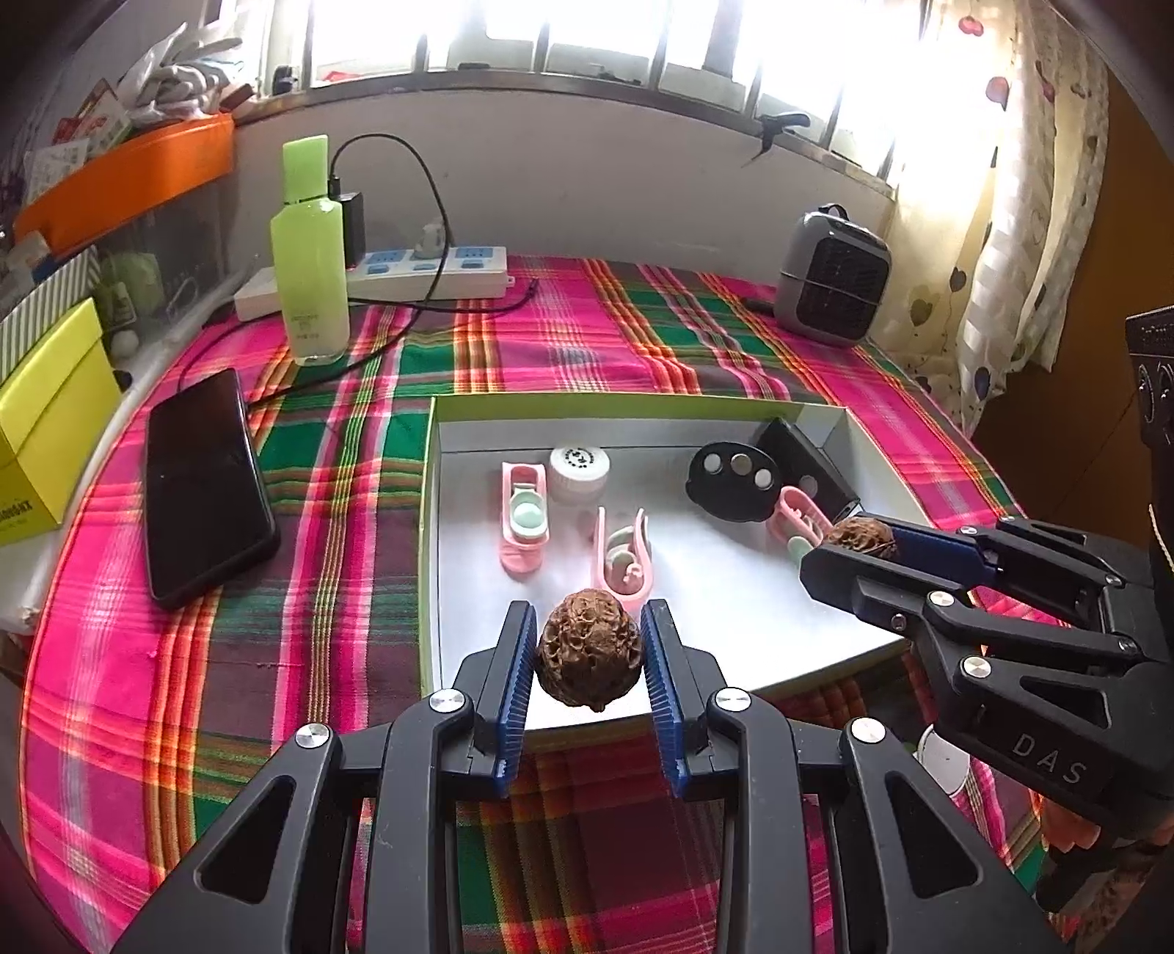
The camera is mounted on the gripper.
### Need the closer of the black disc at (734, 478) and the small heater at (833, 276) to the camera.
black disc

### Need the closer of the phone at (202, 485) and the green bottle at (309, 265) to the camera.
phone

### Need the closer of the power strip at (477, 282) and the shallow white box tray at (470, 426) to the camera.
shallow white box tray

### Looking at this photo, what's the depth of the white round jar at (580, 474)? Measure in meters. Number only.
0.193

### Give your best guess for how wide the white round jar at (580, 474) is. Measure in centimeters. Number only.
2.5

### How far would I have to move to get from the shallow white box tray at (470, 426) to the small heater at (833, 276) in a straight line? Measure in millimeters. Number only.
374

